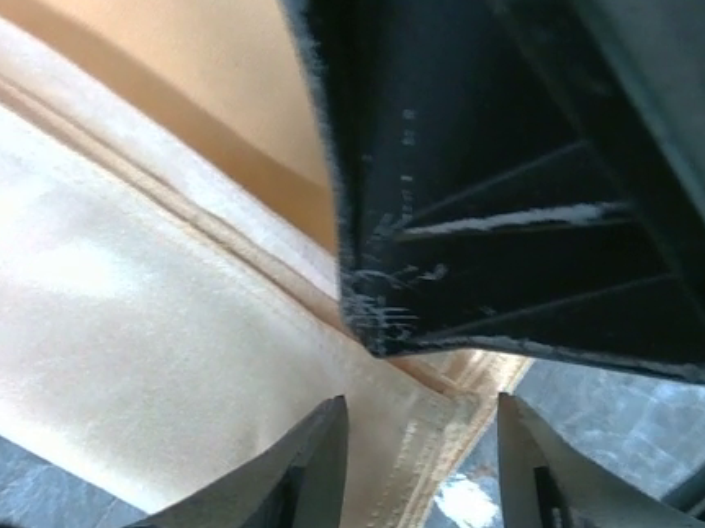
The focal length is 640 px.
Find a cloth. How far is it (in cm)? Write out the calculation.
Position in the image: (103, 299)
Opposite edges: (49, 458), (233, 111)
Apparent size = sqrt((233 - 49)^2 + (458 - 111)^2) = 393 px
Physical size ≈ 9.1 cm
Distance from the camera = focal length * physical size / apparent size = 640 * 9.1 / 393 = 14.8 cm
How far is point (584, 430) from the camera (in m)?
0.17
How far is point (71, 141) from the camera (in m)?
0.14
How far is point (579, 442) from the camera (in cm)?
16.8
